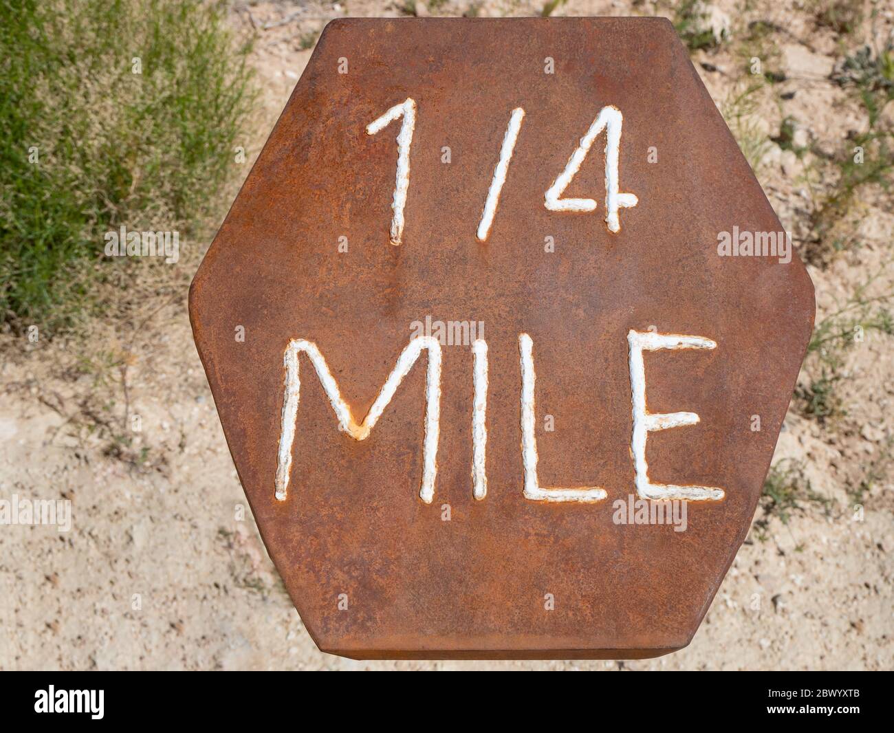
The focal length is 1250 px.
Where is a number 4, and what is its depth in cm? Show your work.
Location: (578, 158)
Endpoints: (584, 211), (611, 106)
Span in pixels = sqrt((611 - 584)**2 + (211 - 106)**2) = 108 px
Real span ~ 3.5 cm
Depth = focal length * real span / span in pixels = 1250 * 3.5 / 108 = 40.5 cm
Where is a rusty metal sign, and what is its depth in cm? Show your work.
Location: (503, 340)
Endpoints: (498, 23), (507, 653)
Span in pixels = sqrt((507 - 498)**2 + (653 - 23)**2) = 630 px
Real span ~ 19.8 cm
Depth = focal length * real span / span in pixels = 1250 * 19.8 / 630 = 39.3 cm
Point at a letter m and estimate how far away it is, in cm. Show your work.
Location: (374, 410)
Endpoints: (282, 411), (440, 401)
Span in pixels = sqrt((440 - 282)**2 + (411 - 401)**2) = 158 px
Real span ~ 4.9 cm
Depth = focal length * real span / span in pixels = 1250 * 4.9 / 158 = 38.8 cm
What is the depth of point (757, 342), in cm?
39.4
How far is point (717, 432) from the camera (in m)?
0.389
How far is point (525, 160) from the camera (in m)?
0.404
